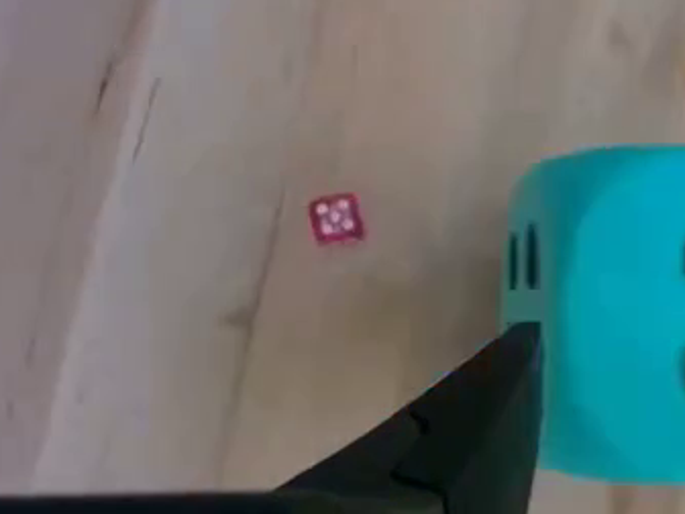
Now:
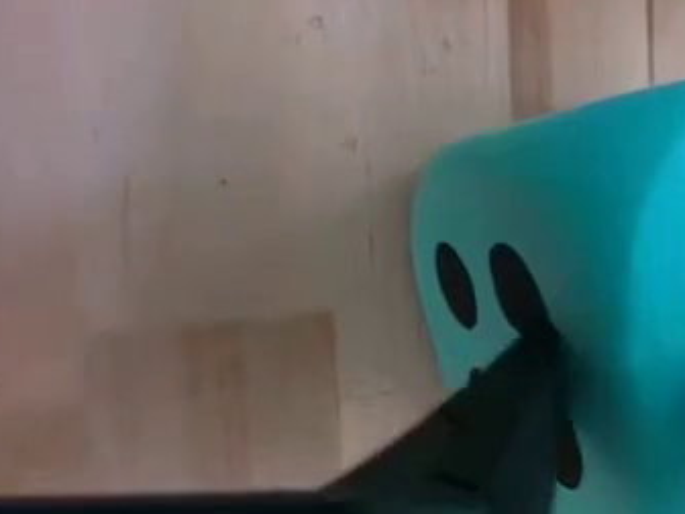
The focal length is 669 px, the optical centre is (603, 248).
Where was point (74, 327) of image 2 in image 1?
[436, 258]
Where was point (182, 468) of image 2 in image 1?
[460, 341]
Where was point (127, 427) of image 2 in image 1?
[443, 312]
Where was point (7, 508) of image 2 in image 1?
on the gripper
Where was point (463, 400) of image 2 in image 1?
on the gripper
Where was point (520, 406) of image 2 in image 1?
on the gripper
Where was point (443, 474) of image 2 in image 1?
on the gripper
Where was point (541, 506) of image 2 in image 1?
on the gripper
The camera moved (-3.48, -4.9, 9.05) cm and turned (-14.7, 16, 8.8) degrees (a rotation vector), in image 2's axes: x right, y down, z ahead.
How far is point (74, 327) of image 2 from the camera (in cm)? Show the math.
Same point in image 1: (436, 258)
Lens distortion: too large to triangulate
Depth ~ 10.1 cm
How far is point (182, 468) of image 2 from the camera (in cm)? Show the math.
Same point in image 1: (460, 341)
Lens distortion: small
Without the rotation = (460, 341) rotated by (14.7, -16, -8.8) degrees = (253, 207)
Parallax in y = 207 - 468 = -261 px
Pixels from centre = 207 - 248 = -41 px
Depth = (focal length * move down - pixels from centre * move ahead) / parallax = (669 * (-4.9) - (-41) * 9.05) / (-261) = (-3278.1 - (-371.05)) / (-261) = -2907.05 / (-261) = 11.1 cm
